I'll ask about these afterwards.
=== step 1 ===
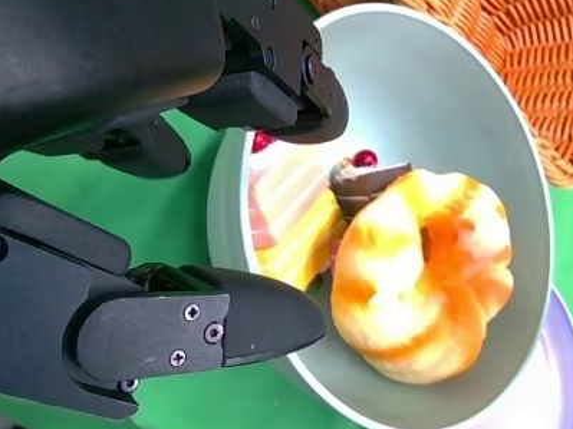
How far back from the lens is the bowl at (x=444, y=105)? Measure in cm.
Approximately 33.6 cm
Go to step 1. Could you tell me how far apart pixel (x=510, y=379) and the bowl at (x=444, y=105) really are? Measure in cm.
Approximately 15.5 cm
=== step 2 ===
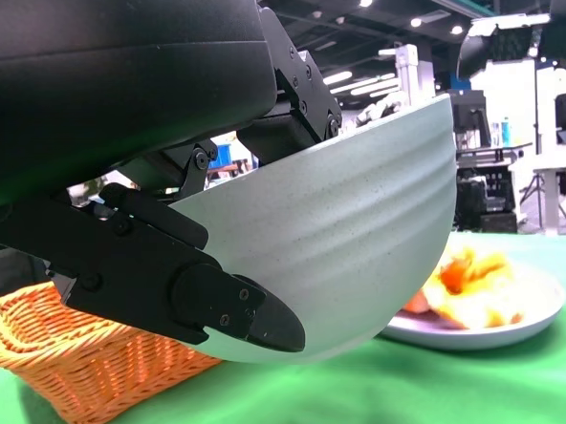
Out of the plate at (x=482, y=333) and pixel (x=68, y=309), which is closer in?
The plate at (x=482, y=333)
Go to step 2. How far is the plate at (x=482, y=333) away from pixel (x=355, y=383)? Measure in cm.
Approximately 10.8 cm
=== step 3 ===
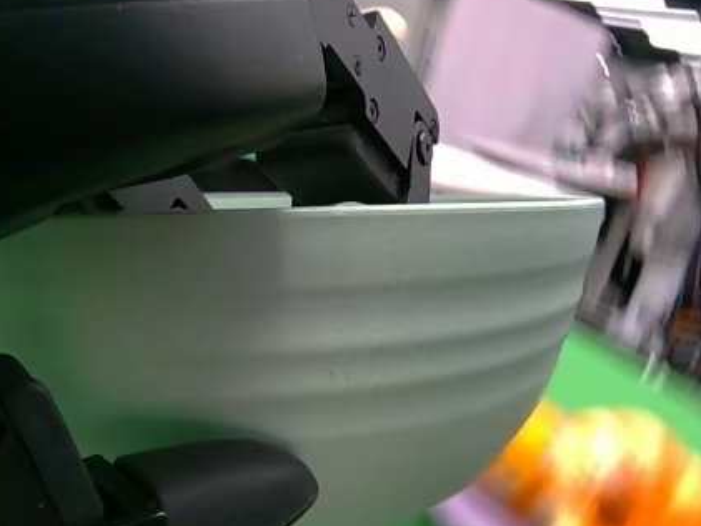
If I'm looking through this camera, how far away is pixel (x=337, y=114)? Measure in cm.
Approximately 11.0 cm
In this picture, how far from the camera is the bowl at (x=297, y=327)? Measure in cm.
Approximately 9.3 cm
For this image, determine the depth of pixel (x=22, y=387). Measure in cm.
Approximately 6.8 cm
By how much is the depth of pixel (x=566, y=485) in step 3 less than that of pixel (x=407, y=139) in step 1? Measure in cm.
4.7 cm
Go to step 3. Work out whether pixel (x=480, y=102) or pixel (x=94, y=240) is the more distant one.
Pixel (x=480, y=102)
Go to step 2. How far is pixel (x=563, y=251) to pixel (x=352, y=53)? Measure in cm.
Approximately 520.7 cm
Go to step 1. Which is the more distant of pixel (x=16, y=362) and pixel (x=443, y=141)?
Pixel (x=443, y=141)
